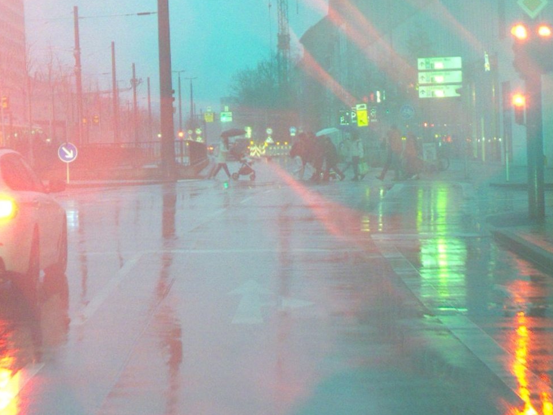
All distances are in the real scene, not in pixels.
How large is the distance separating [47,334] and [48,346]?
274 millimetres

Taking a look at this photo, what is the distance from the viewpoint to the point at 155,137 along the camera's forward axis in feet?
204

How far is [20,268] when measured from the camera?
60.4 ft

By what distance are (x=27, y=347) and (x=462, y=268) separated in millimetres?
61629

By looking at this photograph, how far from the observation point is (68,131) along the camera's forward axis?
2442 inches

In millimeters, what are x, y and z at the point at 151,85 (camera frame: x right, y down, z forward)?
(-3972, -3841, 62196)

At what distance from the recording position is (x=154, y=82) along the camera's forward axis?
62.1 meters

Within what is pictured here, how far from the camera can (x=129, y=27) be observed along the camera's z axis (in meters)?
62.0

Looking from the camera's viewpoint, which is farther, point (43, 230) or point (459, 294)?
point (459, 294)

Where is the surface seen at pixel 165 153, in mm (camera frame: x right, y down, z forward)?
(-3524, -1703, 62251)

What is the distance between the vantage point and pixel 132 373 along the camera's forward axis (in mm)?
18546

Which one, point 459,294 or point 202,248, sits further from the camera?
point 459,294

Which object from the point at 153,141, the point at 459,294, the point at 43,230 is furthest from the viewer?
the point at 459,294

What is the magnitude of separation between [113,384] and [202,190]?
43.9 meters

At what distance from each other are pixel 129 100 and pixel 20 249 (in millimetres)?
44111

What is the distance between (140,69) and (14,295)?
44.1 m

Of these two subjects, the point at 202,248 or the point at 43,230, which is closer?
the point at 43,230

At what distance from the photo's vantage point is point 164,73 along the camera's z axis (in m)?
62.0

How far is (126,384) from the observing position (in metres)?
18.6

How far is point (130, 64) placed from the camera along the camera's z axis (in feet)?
204

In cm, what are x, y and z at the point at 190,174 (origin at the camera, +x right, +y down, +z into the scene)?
(-275, -104, 6234)

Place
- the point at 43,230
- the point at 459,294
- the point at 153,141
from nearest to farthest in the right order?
the point at 43,230
the point at 153,141
the point at 459,294

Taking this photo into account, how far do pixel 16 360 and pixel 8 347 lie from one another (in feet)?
0.52
